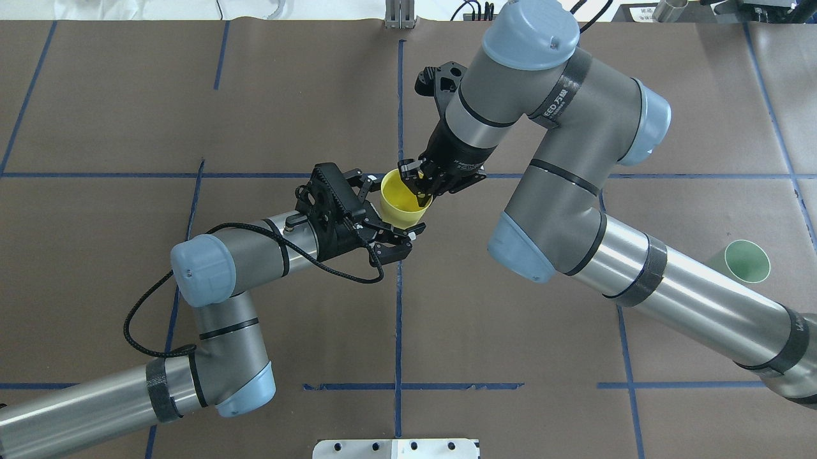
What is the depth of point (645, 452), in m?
0.725
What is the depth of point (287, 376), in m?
0.759
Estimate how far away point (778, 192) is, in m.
0.894
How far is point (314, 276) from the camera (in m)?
0.823
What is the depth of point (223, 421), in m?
0.735
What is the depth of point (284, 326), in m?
0.790
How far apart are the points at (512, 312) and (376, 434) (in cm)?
31.1
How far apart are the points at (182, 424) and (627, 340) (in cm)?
76.8
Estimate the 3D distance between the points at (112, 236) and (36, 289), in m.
0.151
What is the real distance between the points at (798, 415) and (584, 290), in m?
0.393
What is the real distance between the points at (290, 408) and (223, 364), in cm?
22.7
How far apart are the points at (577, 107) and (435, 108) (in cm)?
56.8
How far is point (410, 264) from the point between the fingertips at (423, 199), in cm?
18.7
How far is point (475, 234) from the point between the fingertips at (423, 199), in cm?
21.0
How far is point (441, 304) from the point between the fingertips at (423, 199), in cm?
22.2
